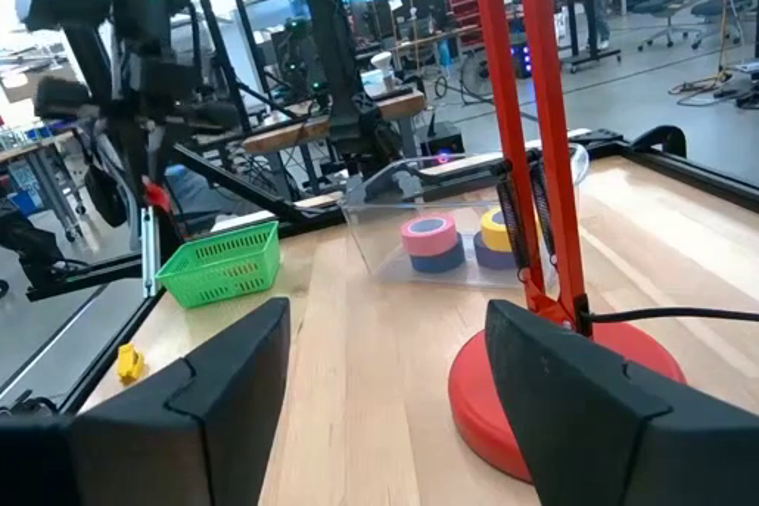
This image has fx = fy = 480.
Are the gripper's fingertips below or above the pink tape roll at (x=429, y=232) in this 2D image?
below
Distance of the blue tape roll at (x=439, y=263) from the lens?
49.7 cm
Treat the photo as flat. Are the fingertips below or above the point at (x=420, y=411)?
above
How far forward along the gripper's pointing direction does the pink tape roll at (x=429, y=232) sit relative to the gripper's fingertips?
35.3 cm
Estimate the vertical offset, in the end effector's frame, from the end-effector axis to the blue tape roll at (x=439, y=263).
14.3 cm down
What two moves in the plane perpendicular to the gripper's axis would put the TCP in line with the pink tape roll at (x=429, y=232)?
7.1 cm to the right, then 10.6 cm down
